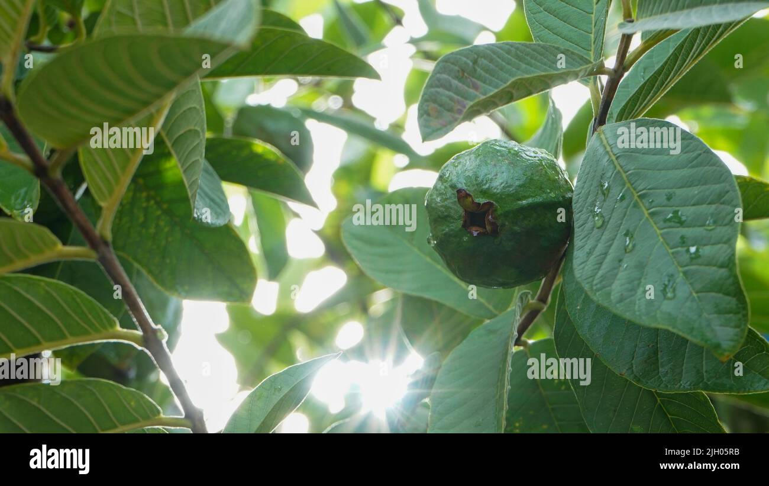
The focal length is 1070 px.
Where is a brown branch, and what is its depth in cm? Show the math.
Position in the image: (613, 81)
Edges: (594, 132), (632, 19)
Span in the image = √((632 - 594)² + (132 - 19)²) = 119 px
Real span ≈ 4.8 cm
Distance = focal length · real span / span in the image = 1070 · 4.8 / 119 = 43.2 cm
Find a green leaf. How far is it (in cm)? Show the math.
Position in the image: (661, 234)
Edges: (610, 126), (721, 357)
Span in the image = √((721 - 610)² + (357 - 126)²) = 256 px
Real span ≈ 9.3 cm
Distance = focal length · real span / span in the image = 1070 · 9.3 / 256 = 38.9 cm
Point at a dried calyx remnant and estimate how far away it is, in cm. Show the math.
Position in the image: (477, 215)
Edges: (456, 189), (494, 235)
Span in the image = √((494 - 456)² + (235 - 189)²) = 60 px
Real span ≈ 2.4 cm
Distance = focal length · real span / span in the image = 1070 · 2.4 / 60 = 42.8 cm
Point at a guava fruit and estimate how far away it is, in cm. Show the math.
Position in the image: (500, 213)
Edges: (459, 277), (542, 151)
Span in the image = √((542 - 459)² + (277 - 151)²) = 151 px
Real span ≈ 6.2 cm
Distance = focal length · real span / span in the image = 1070 · 6.2 / 151 = 43.9 cm
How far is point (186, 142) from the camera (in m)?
0.435
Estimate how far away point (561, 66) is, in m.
0.418
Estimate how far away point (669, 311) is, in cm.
36.5
